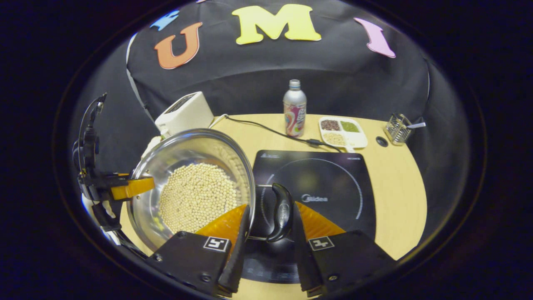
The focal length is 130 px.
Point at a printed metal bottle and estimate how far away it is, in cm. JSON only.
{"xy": [294, 108], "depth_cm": 34.3}
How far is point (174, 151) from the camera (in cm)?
24.2
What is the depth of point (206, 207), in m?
0.198
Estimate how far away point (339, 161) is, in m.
0.281
